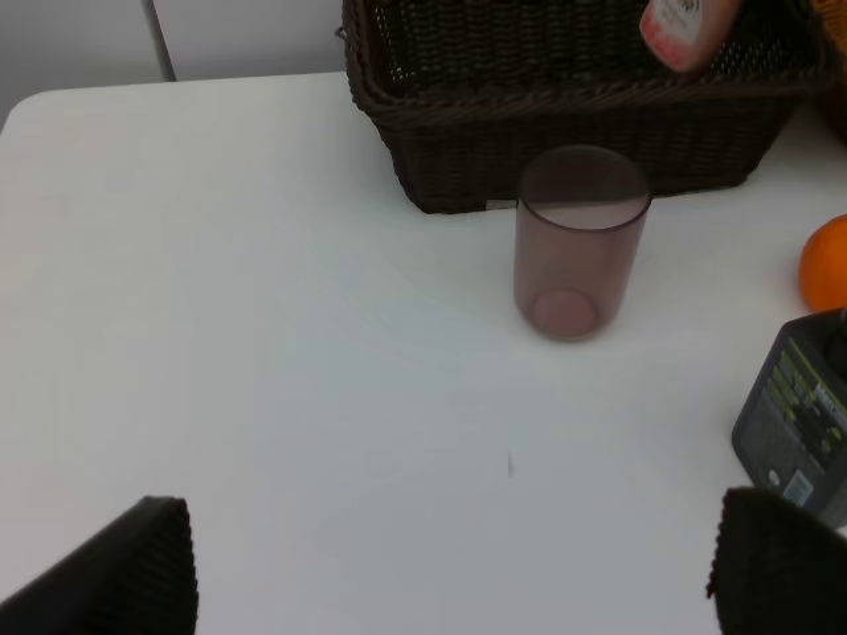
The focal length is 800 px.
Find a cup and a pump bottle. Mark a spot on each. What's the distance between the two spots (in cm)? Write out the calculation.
Cup: at (580, 238), depth ≈ 40.4 cm
Pump bottle: at (801, 425), depth ≈ 36.2 cm
Offset across the image ≈ 12.5 cm
Depth offset = 40.4 - 36.2 = 4.2 cm
Distance = √(offset across the image² + depth offset²) = √(12.5² + 4.2²) = 13.2 cm
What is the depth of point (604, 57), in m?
0.66
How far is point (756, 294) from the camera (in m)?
0.50
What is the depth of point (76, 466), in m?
0.43
